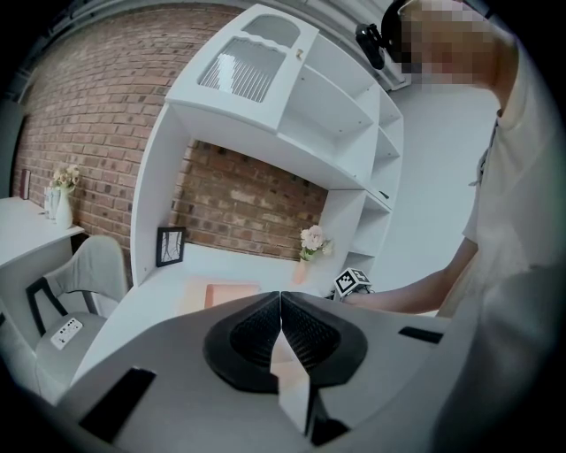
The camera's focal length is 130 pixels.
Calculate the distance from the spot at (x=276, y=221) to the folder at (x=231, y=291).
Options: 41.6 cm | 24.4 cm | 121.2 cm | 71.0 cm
41.6 cm
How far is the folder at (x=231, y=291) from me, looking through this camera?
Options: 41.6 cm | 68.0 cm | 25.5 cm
41.6 cm
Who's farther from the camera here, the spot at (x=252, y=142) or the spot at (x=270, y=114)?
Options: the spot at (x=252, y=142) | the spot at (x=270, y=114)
the spot at (x=252, y=142)
